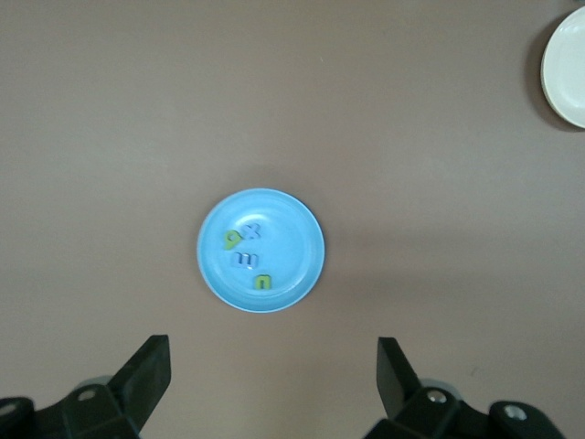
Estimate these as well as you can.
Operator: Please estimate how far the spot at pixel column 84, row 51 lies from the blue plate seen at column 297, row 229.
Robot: 16.9 inches
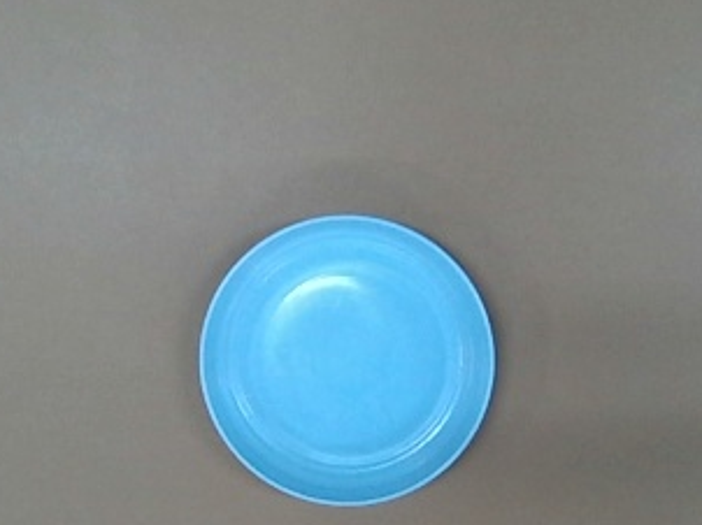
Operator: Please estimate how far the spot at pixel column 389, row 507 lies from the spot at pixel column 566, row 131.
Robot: 11.4 inches
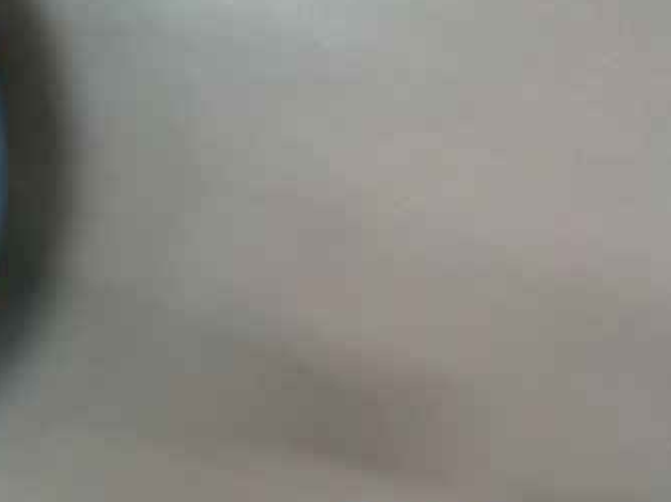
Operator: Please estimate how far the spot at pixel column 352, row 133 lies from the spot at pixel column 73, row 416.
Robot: 4.7 inches
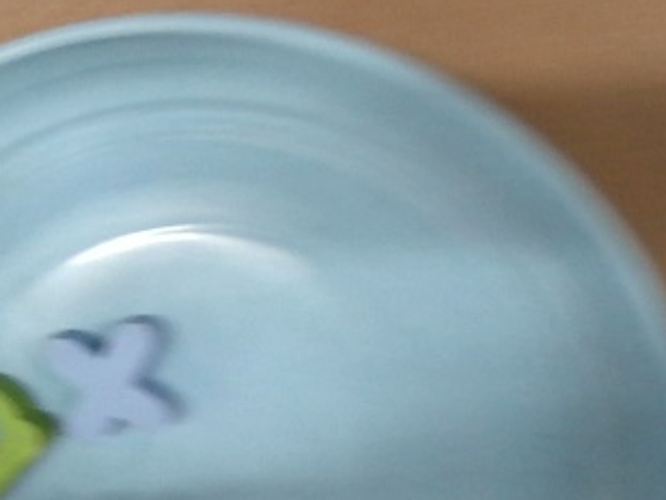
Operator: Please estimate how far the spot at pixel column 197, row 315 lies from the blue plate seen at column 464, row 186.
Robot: 2.4 inches
